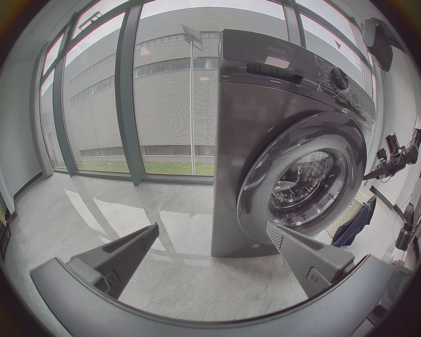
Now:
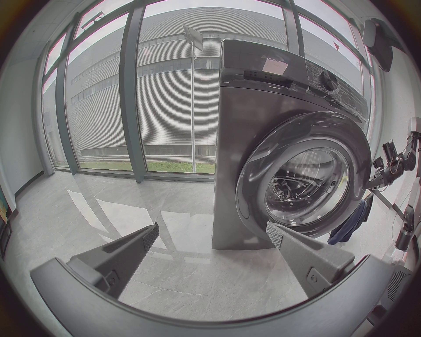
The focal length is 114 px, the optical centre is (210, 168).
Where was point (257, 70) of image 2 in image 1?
[261, 63]
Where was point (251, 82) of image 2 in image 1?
[254, 76]
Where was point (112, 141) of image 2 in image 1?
[112, 142]
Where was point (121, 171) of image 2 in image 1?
[119, 173]
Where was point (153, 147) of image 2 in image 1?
[152, 147]
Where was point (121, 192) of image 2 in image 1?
[119, 195]
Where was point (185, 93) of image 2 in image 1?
[185, 93]
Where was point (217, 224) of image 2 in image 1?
[216, 232]
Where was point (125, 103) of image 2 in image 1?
[122, 103]
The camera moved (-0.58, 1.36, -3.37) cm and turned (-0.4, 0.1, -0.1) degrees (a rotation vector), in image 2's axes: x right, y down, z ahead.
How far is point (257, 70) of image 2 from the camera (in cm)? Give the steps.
In image 1: (261, 63)
Lens distortion: too large to triangulate
Depth by eye: about 18.1 cm
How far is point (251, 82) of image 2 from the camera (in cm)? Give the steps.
In image 1: (254, 76)
Lens distortion: too large to triangulate
Depth by eye: about 20.1 cm
